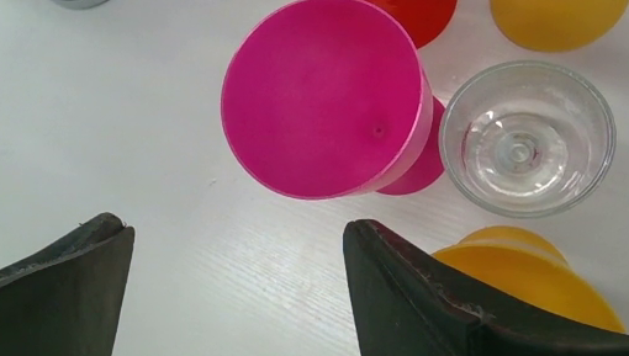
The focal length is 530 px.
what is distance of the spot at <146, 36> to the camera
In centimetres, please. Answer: 44.0
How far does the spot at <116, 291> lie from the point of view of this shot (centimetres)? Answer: 13.2
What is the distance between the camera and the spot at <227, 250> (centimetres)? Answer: 40.9
